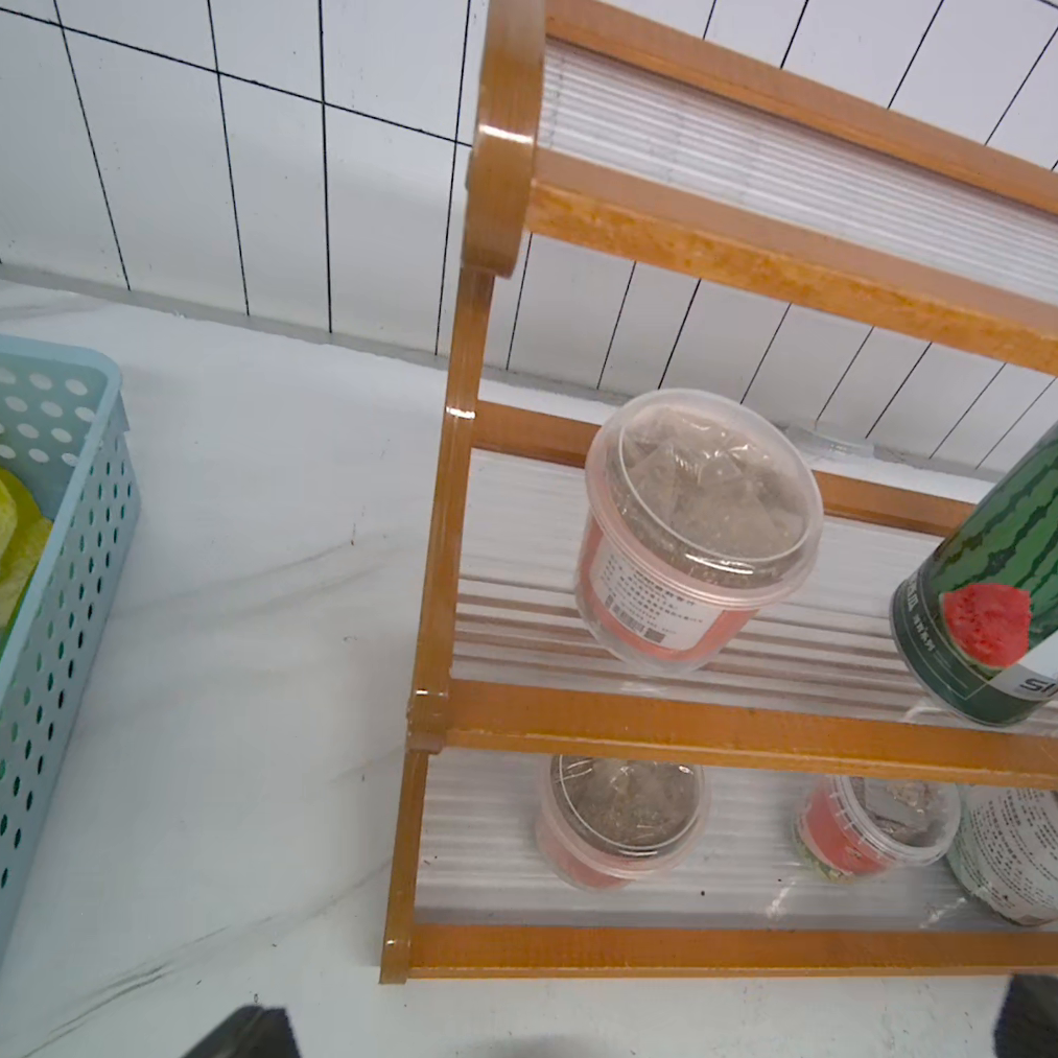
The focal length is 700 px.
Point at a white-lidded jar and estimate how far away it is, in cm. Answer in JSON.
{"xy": [700, 485], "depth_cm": 22.1}
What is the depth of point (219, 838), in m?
0.33
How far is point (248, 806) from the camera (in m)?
0.34
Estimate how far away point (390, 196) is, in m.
0.46
